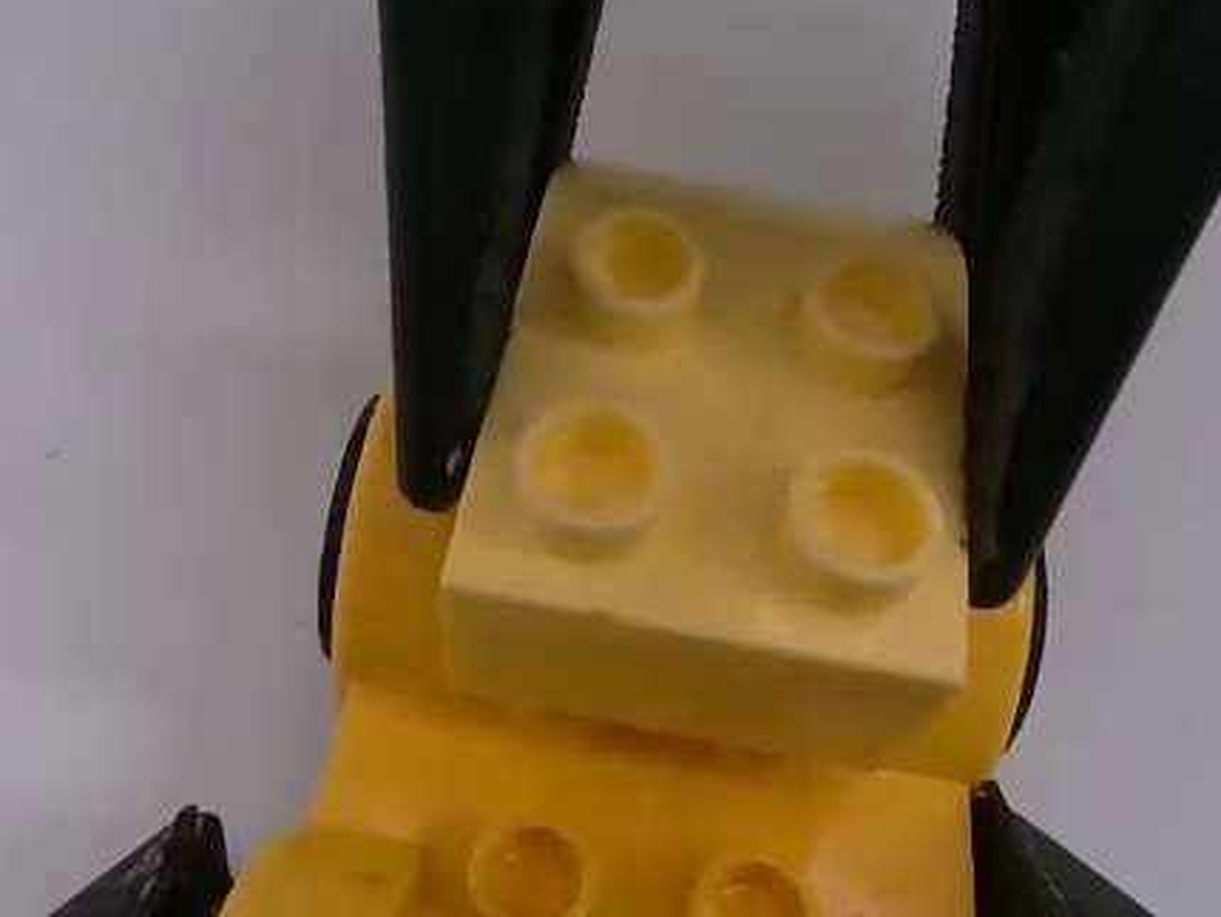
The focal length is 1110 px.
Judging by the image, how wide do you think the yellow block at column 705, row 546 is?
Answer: Around 3.3 cm
